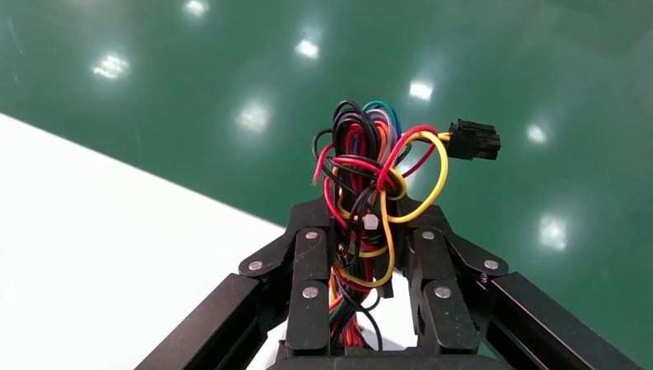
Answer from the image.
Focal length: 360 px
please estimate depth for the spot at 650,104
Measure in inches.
~17.4 in
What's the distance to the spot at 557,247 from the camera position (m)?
~0.399 m
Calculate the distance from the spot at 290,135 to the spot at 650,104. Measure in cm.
~45.6 cm
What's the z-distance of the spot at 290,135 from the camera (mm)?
~445 mm
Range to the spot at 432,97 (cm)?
~45.6 cm
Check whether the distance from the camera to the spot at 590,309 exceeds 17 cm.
yes
